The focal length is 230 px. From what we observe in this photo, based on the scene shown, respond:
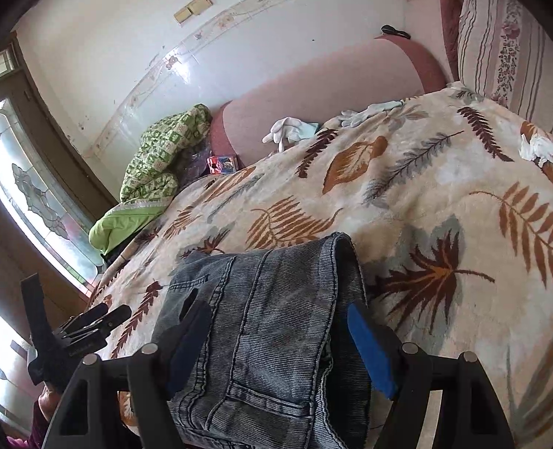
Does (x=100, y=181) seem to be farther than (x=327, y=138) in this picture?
Yes

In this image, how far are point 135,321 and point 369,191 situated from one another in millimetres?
456

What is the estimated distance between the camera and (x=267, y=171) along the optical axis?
50.4 centimetres

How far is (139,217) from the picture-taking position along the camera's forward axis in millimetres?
688

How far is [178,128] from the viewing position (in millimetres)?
710

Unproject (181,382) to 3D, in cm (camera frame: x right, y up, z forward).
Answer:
(-3.7, -5.9, 6.5)

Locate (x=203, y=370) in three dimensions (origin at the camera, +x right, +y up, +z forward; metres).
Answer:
(-0.060, -0.118, 0.150)

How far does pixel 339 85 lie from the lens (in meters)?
0.545

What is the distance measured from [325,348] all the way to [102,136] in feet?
4.927

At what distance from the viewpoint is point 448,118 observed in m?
0.318

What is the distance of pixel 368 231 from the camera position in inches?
8.25

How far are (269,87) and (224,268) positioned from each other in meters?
0.632

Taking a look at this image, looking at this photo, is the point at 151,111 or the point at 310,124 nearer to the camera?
the point at 310,124

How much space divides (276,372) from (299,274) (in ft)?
0.278

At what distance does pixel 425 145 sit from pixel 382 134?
113 millimetres

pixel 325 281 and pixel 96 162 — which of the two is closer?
pixel 325 281

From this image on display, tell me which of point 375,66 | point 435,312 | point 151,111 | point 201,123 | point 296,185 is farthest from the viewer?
point 151,111

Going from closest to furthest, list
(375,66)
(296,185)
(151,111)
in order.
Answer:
(296,185), (375,66), (151,111)

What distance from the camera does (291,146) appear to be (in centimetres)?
62.0

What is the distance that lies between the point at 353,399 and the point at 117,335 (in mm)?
455

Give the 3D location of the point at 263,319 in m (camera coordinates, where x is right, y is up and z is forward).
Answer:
(-0.010, -0.073, 0.164)

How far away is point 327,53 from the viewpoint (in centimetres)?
69.6

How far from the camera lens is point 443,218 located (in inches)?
7.81
